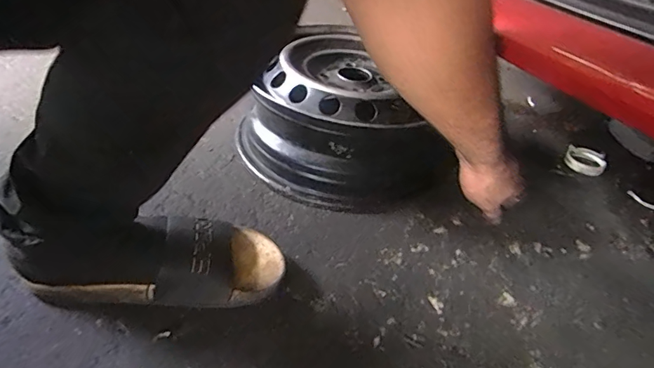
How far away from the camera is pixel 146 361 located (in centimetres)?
44.3

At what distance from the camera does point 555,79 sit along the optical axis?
1.034 ft

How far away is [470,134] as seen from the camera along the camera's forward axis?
377 mm

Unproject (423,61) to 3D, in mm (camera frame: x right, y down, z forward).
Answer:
(67, -85, 304)

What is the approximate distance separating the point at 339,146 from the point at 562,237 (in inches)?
14.36

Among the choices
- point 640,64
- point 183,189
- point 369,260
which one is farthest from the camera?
point 183,189

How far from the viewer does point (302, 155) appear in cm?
64.3

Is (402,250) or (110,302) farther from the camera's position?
(402,250)

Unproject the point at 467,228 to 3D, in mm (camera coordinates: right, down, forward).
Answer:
(210, 66, 656)

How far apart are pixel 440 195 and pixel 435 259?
0.389 ft

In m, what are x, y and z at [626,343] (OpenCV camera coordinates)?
(0.354, 0.189, 0.519)

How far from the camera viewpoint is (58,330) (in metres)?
0.460

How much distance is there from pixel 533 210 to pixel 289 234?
0.402 metres

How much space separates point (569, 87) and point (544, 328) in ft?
1.114

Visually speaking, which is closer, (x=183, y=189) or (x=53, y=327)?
(x=53, y=327)

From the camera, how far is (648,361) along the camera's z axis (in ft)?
1.632

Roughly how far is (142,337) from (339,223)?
0.970ft

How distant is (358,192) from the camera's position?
0.655m

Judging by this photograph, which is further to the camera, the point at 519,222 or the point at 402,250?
the point at 519,222

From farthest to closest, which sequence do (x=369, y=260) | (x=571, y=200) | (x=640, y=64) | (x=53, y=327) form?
(x=571, y=200)
(x=369, y=260)
(x=53, y=327)
(x=640, y=64)

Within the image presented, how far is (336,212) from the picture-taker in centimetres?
65.1

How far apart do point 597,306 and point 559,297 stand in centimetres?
4.8

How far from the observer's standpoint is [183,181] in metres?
0.679
